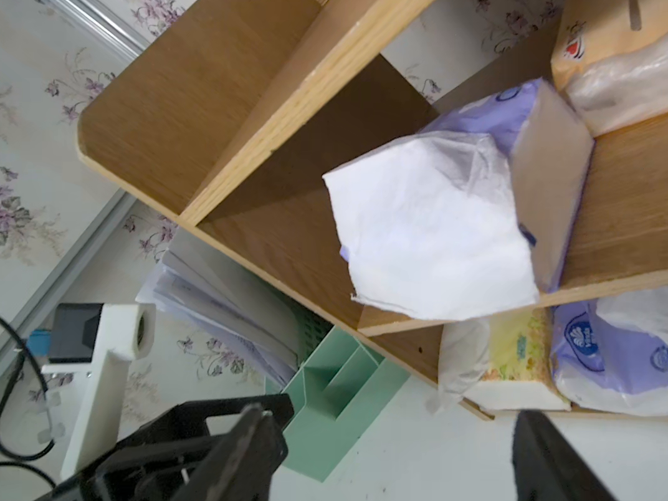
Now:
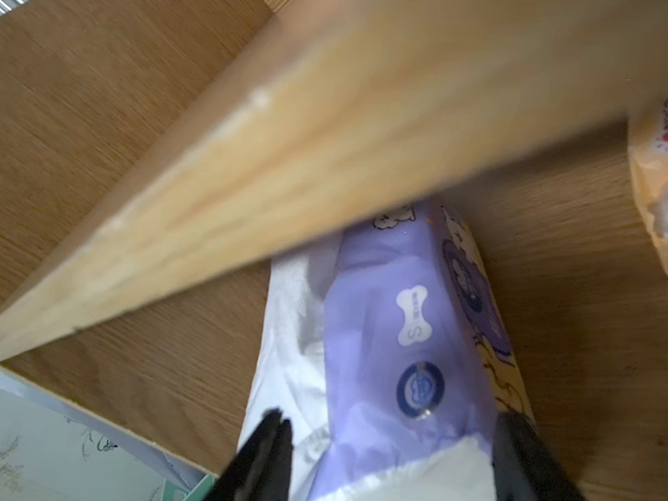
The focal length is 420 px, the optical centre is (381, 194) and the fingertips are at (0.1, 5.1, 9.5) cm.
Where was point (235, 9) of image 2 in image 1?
[296, 7]
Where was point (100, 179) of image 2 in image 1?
[229, 125]
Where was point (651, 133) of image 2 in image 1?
[561, 48]
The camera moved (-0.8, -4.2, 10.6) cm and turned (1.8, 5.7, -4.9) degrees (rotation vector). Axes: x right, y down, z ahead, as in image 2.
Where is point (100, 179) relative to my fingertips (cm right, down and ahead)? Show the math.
Match in image 1: (229, 125)
Lens distortion: small
With the camera's turn undone = (229, 125) rotated by (-1.8, -5.7, 4.9) degrees = (187, 121)
Shift in x = 187 − 100 = 87 px
Pixels from centre = 187 − 381 = -194 px
Depth = (focal length × move right − pixels from centre × move ahead) / shift = (420 × (-0.8) − (-194) × 10.6) / 87 = (-336 − (-2056.4)) / 87 = 1720.4 / 87 = 19.8 cm
Right of the camera = (x − centre x) × depth / focal length = (100 − 381) × 19.8 / 420 = -13.2 cm
Down from the camera = (y − centre y) × depth / focal length = (179 − 194) × 19.8 / 420 = -0.7 cm
Offset = (right, down, depth) − fingertips = (-13.2, -0.7, 19.8) − (0.1, 5.1, 9.5) = (-13.3, -5.8, 10.3) cm
Between the fingers? no
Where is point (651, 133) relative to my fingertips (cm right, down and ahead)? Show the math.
Match in image 1: (561, 48)
Lens distortion: small
With the camera's turn undone = (561, 48) rotated by (-1.8, -5.7, 4.9) degrees = (523, 81)
Shift in x = 523 − 651 = -128 px
Pixels from centre = 523 − 381 = 142 px
Depth = (focal length × move right − pixels from centre × move ahead) / shift = (420 × (-0.8) − 142 × 10.6) / (-128) = (-336 − 1505.2) / (-128) = -1841.2 / (-128) = 14.4 cm
Right of the camera = (x − centre x) × depth / focal length = (651 − 381) × 14.4 / 420 = 9.3 cm
Down from the camera = (y − centre y) × depth / focal length = (133 − 194) × 14.4 / 420 = -2.1 cm
Offset = (right, down, depth) − fingertips = (9.3, -2.1, 14.4) − (0.1, 5.1, 9.5) = (9.2, -7.2, 4.9) cm
Between the fingers? no
